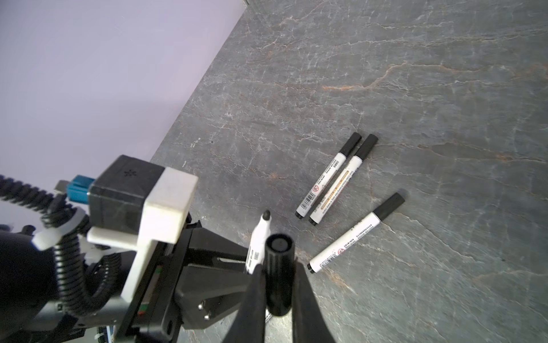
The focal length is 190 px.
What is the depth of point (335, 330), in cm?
21.7
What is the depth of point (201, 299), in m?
0.142
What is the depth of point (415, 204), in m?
0.216
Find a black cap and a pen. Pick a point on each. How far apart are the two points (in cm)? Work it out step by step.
Black cap: pixel (387, 207), depth ≈ 21.9 cm
Pen: pixel (362, 153), depth ≈ 25.2 cm
Gap in the image plane ≈ 6.2 cm
Depth gap = 25.2 - 21.9 = 3.3 cm
Total distance = √(gap in the image plane² + depth gap²) = √(6.2² + 3.3²) = 7.0 cm
